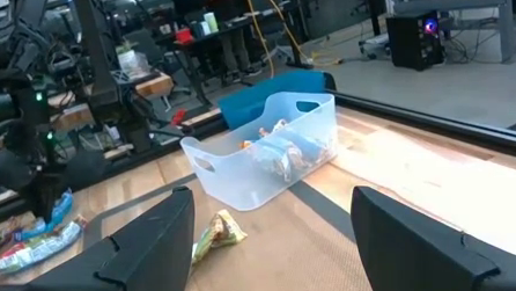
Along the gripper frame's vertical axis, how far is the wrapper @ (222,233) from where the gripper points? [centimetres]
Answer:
Down: 18.5 cm
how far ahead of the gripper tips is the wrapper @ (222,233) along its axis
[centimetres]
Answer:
Approximately 25.8 cm
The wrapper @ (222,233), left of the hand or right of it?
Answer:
Left
